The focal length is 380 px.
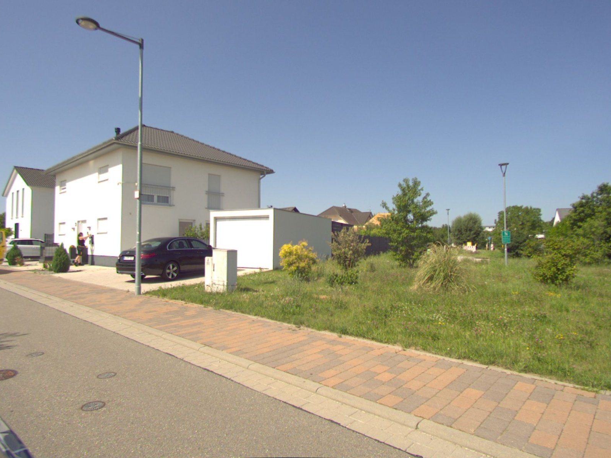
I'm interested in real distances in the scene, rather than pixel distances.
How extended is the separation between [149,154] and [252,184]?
22.7 ft

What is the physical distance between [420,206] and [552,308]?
10267 millimetres

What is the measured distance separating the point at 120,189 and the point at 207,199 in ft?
16.0

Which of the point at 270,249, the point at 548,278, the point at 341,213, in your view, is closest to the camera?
the point at 548,278

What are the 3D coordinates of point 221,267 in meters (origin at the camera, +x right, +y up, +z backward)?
(-2.05, -0.90, -9.16)

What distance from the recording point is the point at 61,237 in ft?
78.2

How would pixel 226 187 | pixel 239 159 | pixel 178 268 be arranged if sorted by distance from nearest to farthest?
pixel 178 268, pixel 226 187, pixel 239 159

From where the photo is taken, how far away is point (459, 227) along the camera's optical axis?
80058 millimetres

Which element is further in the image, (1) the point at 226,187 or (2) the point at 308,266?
(1) the point at 226,187

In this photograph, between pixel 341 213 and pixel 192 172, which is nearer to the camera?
pixel 192 172

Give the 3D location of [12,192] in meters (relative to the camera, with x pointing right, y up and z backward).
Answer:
(-26.16, 3.18, -33.06)

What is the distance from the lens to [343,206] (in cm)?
7087

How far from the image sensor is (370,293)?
958 centimetres

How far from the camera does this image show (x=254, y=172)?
943 inches

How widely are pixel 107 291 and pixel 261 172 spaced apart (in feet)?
48.6

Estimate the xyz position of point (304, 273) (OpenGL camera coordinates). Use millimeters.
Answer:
(-22, -1333, -11668)

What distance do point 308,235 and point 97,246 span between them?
1116 cm

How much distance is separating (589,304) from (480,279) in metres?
4.51

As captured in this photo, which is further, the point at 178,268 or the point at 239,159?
the point at 239,159

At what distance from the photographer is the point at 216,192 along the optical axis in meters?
22.1

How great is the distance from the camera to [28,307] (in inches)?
327

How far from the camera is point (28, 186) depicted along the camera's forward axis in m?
28.1

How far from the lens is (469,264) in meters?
9.73
